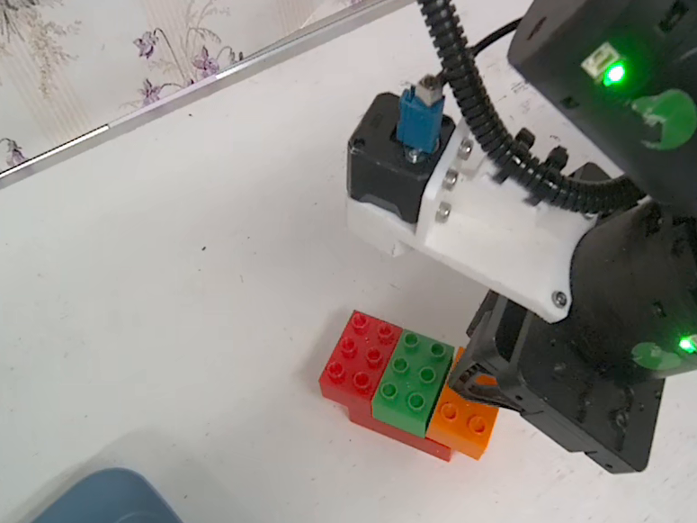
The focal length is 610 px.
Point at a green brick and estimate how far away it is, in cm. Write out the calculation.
Pixel: (415, 376)
Edge pixels: (395, 427), (427, 338)
Size in the image = √((427 - 395)² + (427 - 338)²) = 95 px
Real size ≈ 5.0 cm
Depth = focal length · real size / size in the image = 610 · 5.0 / 95 = 32.1 cm
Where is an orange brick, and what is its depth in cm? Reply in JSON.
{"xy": [462, 421], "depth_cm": 32.0}
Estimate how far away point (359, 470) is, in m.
0.349
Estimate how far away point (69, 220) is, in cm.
45.4
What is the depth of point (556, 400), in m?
0.217
